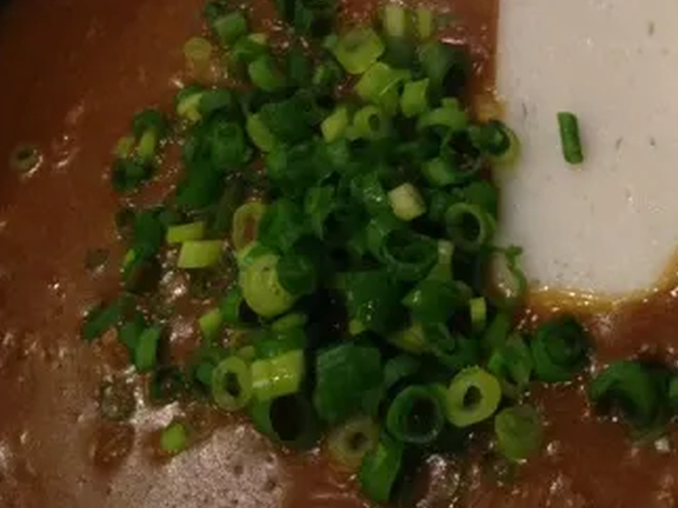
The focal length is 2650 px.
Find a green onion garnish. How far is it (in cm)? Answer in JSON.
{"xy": [331, 243], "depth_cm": 33.0}
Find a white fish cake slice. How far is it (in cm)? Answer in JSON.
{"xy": [634, 68], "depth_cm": 34.4}
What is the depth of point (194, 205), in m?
0.345
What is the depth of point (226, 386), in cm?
33.0
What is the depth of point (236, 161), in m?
0.345
